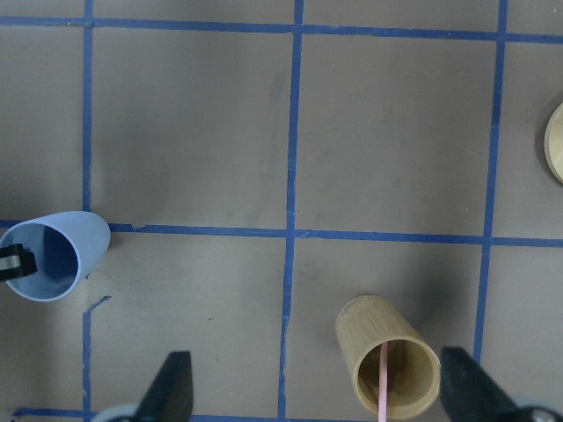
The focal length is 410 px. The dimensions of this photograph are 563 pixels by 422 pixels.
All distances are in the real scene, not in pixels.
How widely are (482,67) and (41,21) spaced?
20.25 inches

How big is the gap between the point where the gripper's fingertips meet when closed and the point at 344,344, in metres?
0.29

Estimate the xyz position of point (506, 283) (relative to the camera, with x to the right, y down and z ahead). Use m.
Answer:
(0.271, 0.088, 0.498)

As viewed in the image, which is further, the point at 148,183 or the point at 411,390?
the point at 148,183

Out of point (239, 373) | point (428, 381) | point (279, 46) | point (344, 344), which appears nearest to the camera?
point (428, 381)

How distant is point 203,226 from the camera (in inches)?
19.35

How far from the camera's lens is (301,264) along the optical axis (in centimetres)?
49.5

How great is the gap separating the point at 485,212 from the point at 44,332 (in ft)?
1.83

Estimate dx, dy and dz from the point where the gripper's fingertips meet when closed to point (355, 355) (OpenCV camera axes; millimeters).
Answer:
(56, 78, 224)

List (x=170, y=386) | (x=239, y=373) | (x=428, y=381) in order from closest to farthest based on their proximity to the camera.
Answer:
1. (x=170, y=386)
2. (x=428, y=381)
3. (x=239, y=373)

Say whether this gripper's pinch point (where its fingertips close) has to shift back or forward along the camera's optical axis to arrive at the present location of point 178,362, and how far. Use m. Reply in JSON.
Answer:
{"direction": "back", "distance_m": 0.026}

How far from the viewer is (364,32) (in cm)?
47.2

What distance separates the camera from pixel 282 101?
479 millimetres

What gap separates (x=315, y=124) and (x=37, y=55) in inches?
13.14

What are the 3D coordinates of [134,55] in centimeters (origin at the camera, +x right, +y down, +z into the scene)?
(-17.3, -18.0, 47.4)

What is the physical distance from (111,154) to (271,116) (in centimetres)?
19.4

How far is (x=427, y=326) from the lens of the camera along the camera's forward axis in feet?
1.65

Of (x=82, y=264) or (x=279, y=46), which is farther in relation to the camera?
(x=279, y=46)

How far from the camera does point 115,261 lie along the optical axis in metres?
0.49

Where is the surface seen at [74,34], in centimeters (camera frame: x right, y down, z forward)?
(-24.2, -20.5, 47.2)

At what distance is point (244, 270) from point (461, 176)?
0.929ft

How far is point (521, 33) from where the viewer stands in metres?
0.47

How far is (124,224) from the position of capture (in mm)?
491

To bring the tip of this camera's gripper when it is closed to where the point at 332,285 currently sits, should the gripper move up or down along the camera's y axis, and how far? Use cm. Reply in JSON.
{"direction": "down", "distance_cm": 3.3}

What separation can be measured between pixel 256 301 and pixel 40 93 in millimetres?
354

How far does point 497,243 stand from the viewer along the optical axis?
493mm
